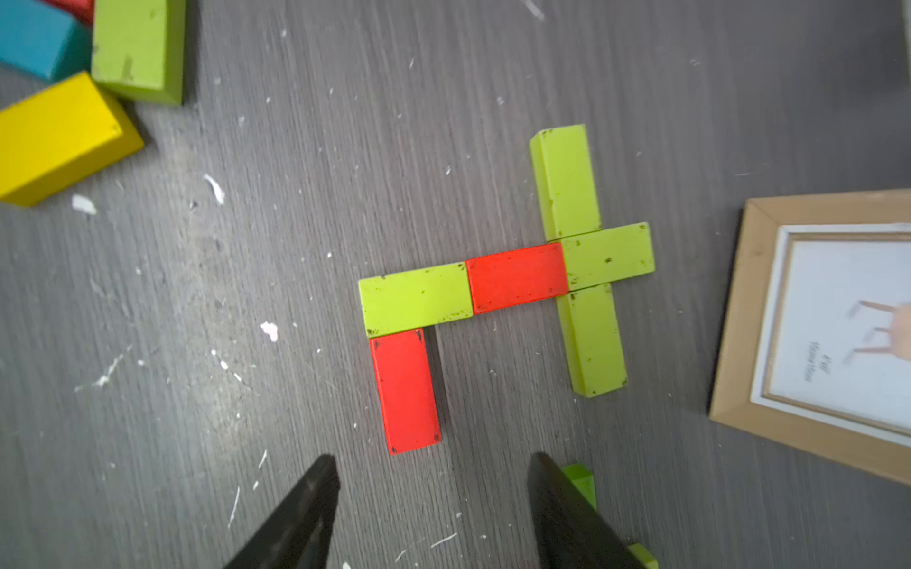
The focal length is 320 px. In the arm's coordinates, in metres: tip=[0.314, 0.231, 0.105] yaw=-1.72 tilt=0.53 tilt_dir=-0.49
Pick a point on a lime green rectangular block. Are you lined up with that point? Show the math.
Lime green rectangular block: at (425, 297)
Where the gripper would land: (413, 393)
Gap right in the image ~ 0.006 m
Gap up in the image ~ 0.048 m
Image right, in the arm's axes = (cos(yaw), sin(yaw)) = (cos(-1.72), sin(-1.72)) = (-0.149, -0.989)
Image up, in the arm's axes = (-sin(yaw), cos(yaw)) = (0.989, -0.149)
Move = gap right * image right + gap up * image up = 0.006 * (-0.149, -0.989) + 0.048 * (0.989, -0.149) = (0.047, -0.013) m
New position = tip + move = (0.314, 0.231) + (0.047, -0.013) = (0.361, 0.218) m
Distance to move = sqrt(0.047**2 + (-0.013)**2) = 0.049 m
Lined up (within 0.02 m)? 0.049 >= 0.02, so no
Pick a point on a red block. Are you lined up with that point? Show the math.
Red block: at (517, 277)
Where the gripper would land: (413, 393)
Gap right in the image ~ 0.058 m
Gap up in the image ~ 0.058 m
Image right, in the arm's axes = (cos(yaw), sin(yaw)) = (cos(-1.72), sin(-1.72)) = (-0.149, -0.989)
Image up, in the arm's axes = (-sin(yaw), cos(yaw)) = (0.989, -0.149)
Move = gap right * image right + gap up * image up = 0.058 * (-0.149, -0.989) + 0.058 * (0.989, -0.149) = (0.049, -0.066) m
New position = tip + move = (0.314, 0.231) + (0.049, -0.066) = (0.363, 0.165) m
Distance to move = sqrt(0.049**2 + (-0.066)**2) = 0.082 m
Lined up (within 0.02 m)? 0.082 >= 0.02, so no
